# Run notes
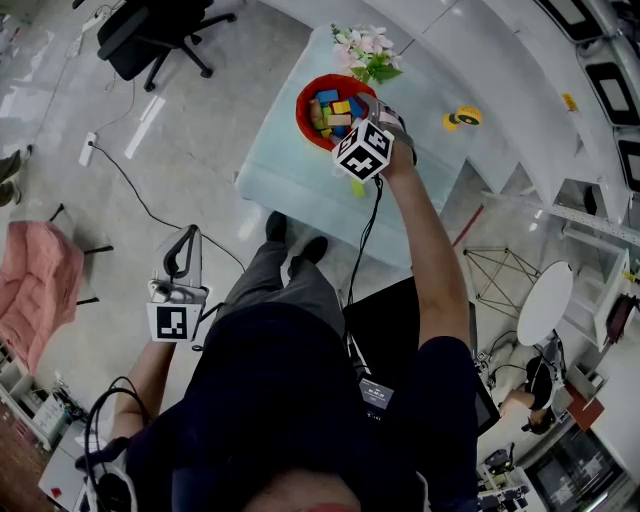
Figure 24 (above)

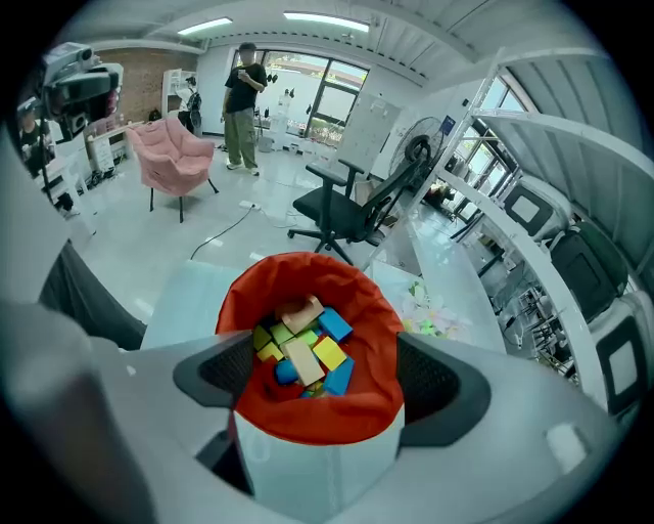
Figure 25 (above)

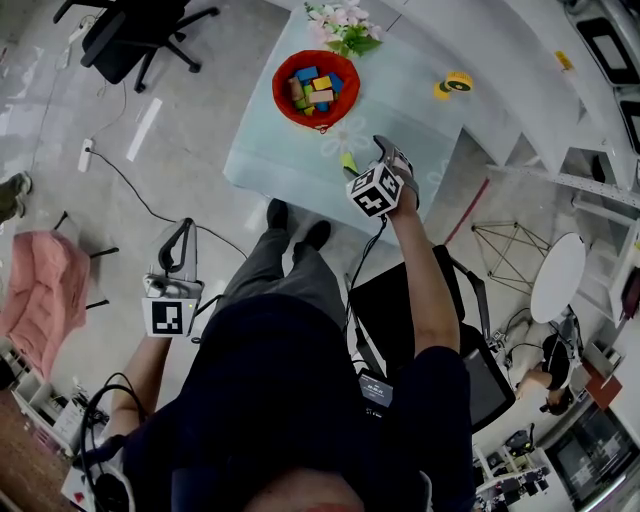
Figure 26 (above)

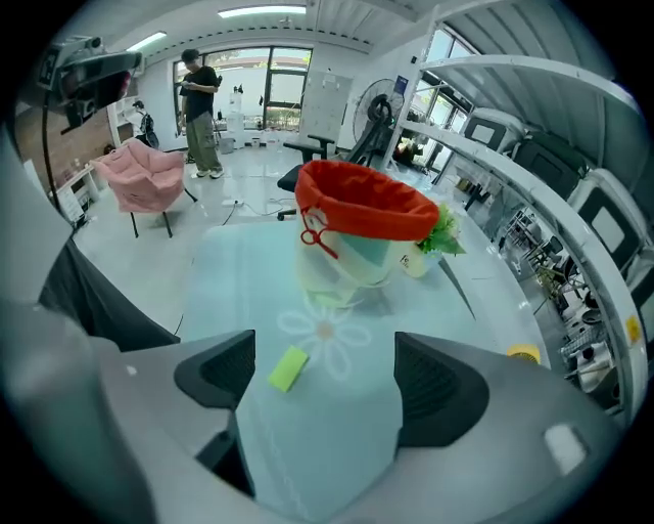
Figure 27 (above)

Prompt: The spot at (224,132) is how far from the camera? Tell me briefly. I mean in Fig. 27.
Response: Roughly 2531 mm from the viewpoint.

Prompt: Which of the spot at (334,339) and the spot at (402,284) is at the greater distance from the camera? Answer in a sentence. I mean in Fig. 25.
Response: My answer is the spot at (402,284).

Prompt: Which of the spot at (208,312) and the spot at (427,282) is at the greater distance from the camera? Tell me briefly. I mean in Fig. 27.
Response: The spot at (427,282).

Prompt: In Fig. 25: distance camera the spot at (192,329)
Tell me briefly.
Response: Approximately 217 mm.

